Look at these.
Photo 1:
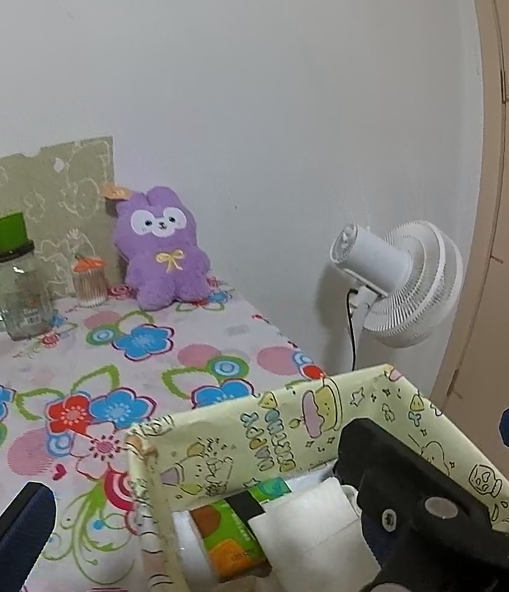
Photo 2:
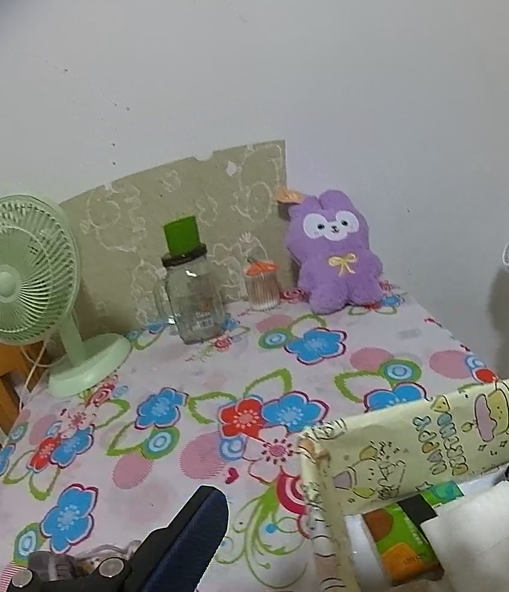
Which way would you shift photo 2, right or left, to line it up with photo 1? Left
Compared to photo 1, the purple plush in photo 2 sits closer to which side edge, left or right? Right
